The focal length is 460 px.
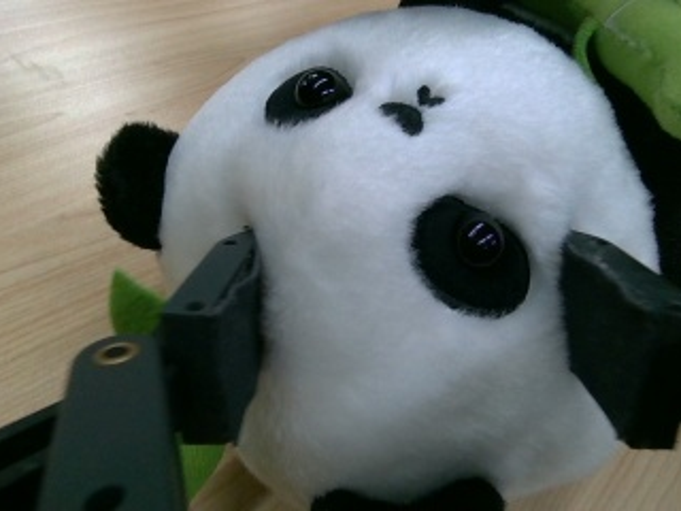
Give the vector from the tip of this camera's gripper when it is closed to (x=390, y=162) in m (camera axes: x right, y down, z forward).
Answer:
(-0.005, -0.027, -0.018)

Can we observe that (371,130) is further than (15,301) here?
No

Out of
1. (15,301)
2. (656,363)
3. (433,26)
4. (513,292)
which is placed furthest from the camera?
(15,301)

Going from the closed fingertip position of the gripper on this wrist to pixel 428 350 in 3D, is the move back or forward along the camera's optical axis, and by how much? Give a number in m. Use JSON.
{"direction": "back", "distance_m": 0.028}

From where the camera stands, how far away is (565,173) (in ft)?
0.306

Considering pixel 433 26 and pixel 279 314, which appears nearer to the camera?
pixel 279 314

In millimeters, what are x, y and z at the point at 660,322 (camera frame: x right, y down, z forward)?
(43, 9, 59)

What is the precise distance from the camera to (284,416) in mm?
86

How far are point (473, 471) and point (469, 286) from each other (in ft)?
0.111

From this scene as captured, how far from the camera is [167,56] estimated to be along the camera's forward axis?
0.817 feet

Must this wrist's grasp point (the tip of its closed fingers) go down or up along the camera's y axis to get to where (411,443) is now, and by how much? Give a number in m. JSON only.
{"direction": "down", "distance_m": 0.027}

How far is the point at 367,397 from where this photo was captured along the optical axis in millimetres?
86

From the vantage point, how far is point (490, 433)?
0.273ft

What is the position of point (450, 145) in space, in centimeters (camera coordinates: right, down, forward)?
(2.3, -2.3, 9.7)

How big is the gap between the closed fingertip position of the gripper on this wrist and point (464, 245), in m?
0.027

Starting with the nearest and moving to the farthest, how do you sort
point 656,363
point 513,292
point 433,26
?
point 656,363, point 513,292, point 433,26

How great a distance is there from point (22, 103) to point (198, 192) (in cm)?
16.3

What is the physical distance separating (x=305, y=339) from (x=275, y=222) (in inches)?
0.94

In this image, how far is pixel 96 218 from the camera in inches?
7.17

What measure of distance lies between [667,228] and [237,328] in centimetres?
10.2

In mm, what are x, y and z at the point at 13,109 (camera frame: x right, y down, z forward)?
(-143, -64, 208)

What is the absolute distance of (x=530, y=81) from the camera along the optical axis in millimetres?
100

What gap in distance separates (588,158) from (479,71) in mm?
31

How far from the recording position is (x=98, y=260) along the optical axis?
171 mm

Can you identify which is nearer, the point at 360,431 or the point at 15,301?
the point at 360,431

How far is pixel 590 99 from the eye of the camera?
0.102 metres

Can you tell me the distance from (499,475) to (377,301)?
1.54 inches
